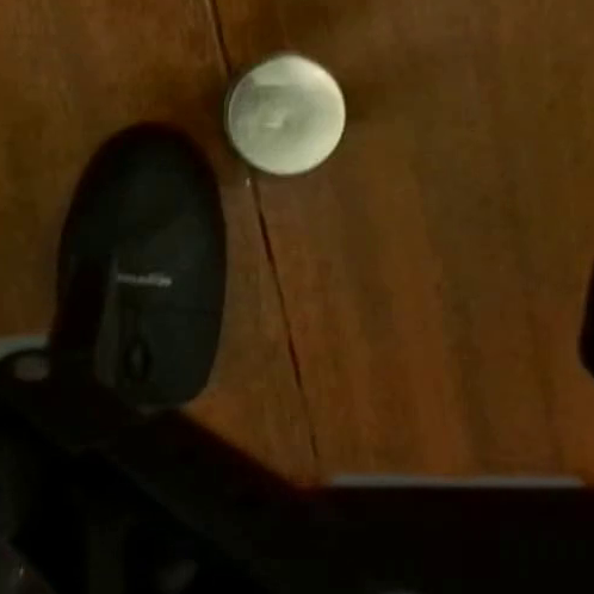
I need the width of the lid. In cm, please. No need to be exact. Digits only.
4
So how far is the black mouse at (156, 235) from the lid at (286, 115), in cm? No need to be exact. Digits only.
6
